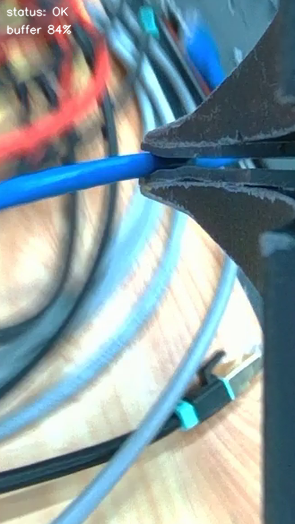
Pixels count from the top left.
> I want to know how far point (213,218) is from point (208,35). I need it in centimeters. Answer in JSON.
{"answer_cm": 26.4}
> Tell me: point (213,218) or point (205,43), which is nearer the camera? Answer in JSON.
{"answer": "point (213,218)"}
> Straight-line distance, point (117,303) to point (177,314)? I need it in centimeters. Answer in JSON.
{"answer_cm": 2.5}
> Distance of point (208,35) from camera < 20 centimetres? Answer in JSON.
{"answer": false}
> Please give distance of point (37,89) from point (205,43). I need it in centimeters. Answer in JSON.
{"answer_cm": 10.8}
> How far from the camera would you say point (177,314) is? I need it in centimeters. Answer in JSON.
{"answer_cm": 24.9}
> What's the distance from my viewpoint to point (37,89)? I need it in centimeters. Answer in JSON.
{"answer_cm": 27.8}
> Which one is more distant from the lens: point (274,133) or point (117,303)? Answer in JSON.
{"answer": "point (117,303)"}
